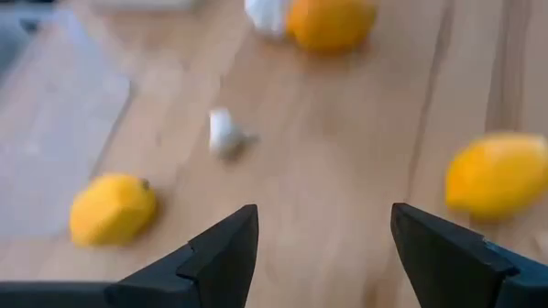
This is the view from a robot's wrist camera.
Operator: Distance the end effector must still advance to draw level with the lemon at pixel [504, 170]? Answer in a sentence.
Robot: The gripper's remaining advance to be level with the lemon at pixel [504, 170] is 6.5 centimetres.
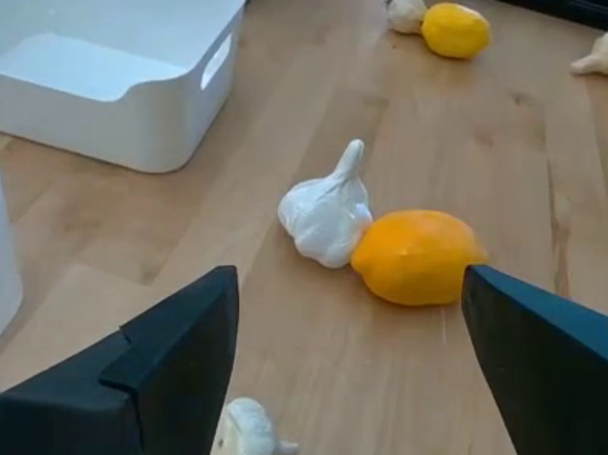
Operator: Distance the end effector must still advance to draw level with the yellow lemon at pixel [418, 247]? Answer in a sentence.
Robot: The gripper's remaining advance to be level with the yellow lemon at pixel [418, 247] is 14.9 centimetres.
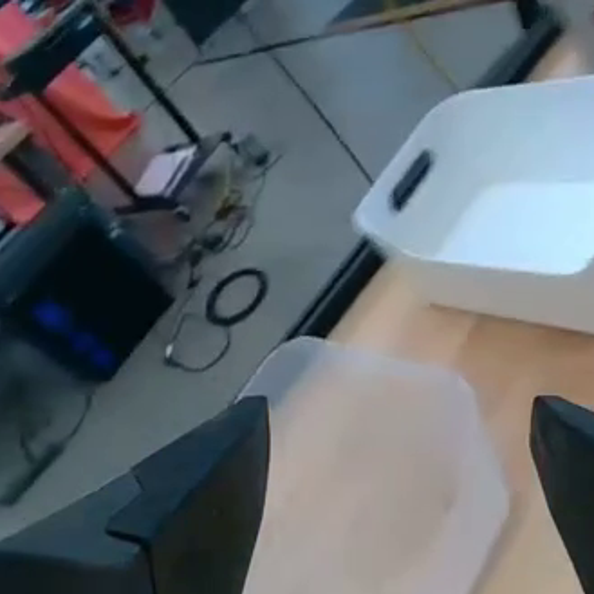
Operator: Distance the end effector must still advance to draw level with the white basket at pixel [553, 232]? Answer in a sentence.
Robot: The gripper's remaining advance to be level with the white basket at pixel [553, 232] is 30.3 centimetres.
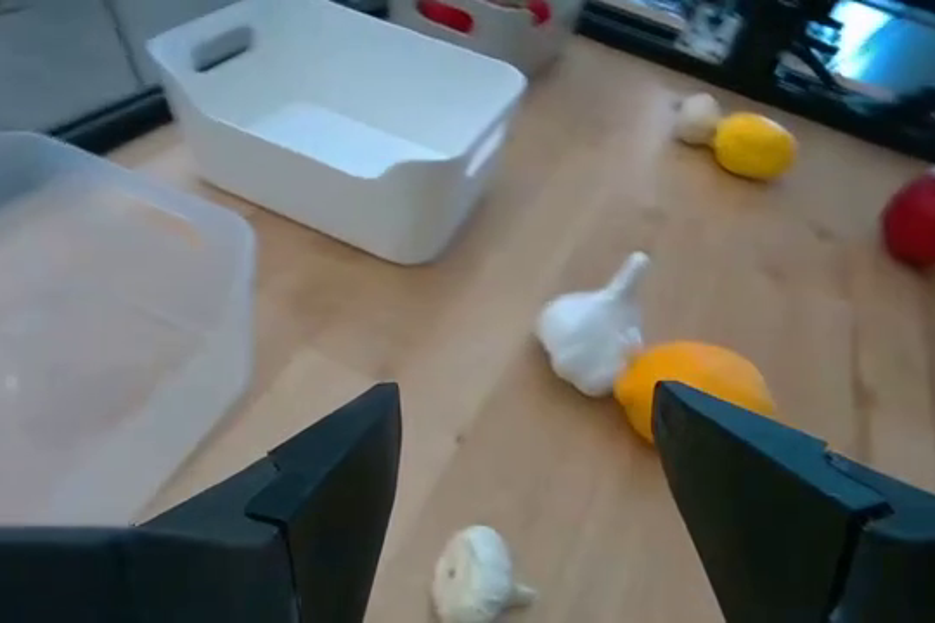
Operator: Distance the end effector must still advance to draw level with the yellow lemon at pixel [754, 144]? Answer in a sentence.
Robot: The gripper's remaining advance to be level with the yellow lemon at pixel [754, 144] is 38.3 centimetres.
